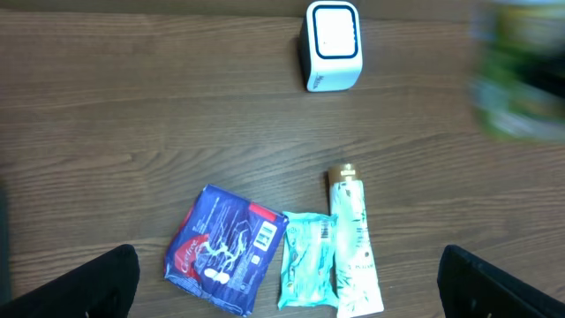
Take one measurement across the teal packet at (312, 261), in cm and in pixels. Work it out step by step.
Physical size: about 7.0 cm
Edges: (282, 261), (333, 261)
Size in pixels = 333 - 282 = 51 px
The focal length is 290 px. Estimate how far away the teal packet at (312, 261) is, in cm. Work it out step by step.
Distance = focal length * physical size / size in pixels = 290 * 7.0 / 51 = 39.8 cm
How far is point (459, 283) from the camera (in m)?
0.078
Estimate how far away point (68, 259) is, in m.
0.364
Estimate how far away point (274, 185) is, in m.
0.441
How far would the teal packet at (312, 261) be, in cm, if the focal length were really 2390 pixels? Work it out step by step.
Distance = focal length * physical size / size in pixels = 2390 * 7.0 / 51 = 328.0 cm
